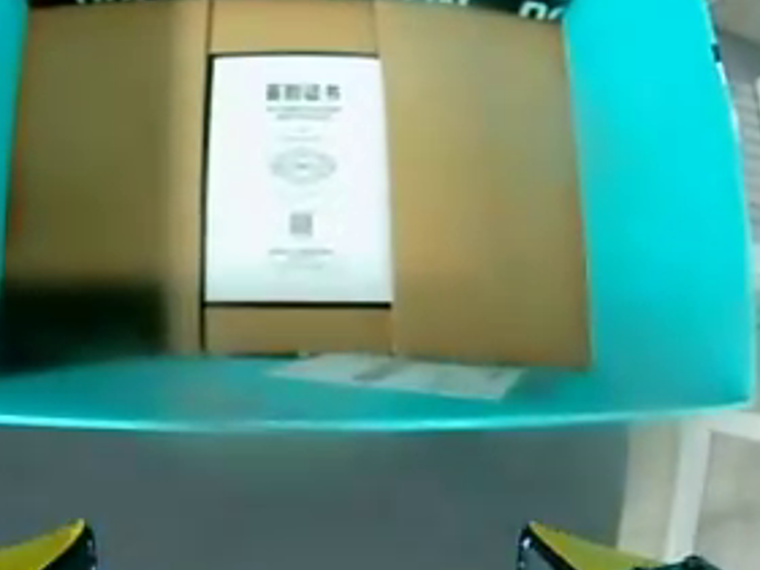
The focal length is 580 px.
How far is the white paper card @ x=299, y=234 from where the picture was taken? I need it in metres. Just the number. 0.346
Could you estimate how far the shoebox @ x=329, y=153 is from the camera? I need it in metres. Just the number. 0.345
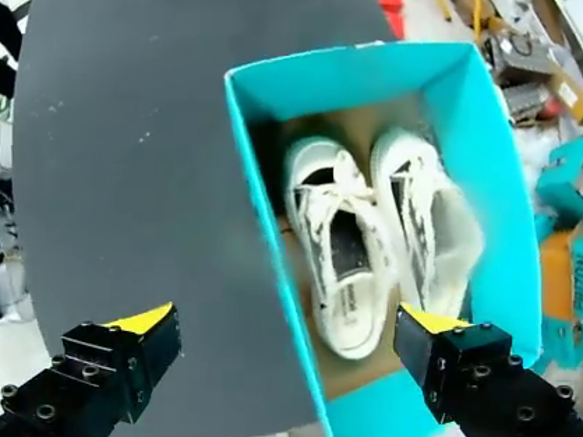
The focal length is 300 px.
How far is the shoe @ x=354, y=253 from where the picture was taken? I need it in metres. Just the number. 0.298
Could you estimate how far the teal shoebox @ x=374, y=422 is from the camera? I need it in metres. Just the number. 0.276
